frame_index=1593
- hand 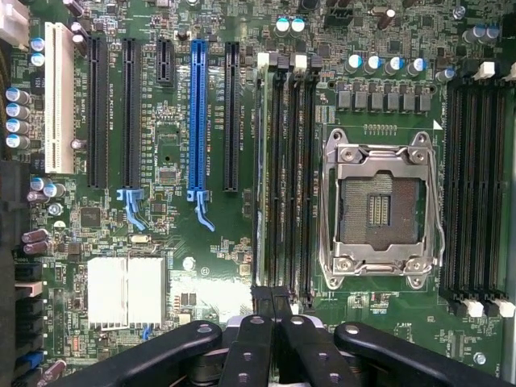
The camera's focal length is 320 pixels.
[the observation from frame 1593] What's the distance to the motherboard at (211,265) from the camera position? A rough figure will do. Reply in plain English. It's about 20 cm away.
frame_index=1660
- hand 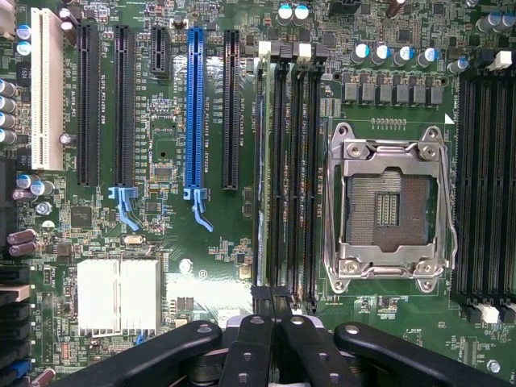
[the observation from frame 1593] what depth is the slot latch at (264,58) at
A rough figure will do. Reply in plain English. The depth is 18 cm.
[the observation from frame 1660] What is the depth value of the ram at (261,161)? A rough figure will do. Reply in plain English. 19 cm, roughly.
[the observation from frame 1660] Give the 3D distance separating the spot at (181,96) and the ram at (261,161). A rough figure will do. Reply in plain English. Approximately 6 cm.
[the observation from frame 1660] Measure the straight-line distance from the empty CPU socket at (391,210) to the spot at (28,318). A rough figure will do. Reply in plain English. It's about 23 cm.
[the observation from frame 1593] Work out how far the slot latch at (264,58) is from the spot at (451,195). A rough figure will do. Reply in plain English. It's about 15 cm.
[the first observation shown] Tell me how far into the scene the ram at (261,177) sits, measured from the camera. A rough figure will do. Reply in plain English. Estimated at 20 cm.
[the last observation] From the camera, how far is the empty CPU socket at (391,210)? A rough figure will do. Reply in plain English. Roughly 19 cm from the viewpoint.
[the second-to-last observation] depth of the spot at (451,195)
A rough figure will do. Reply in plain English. Somewhere near 20 cm.
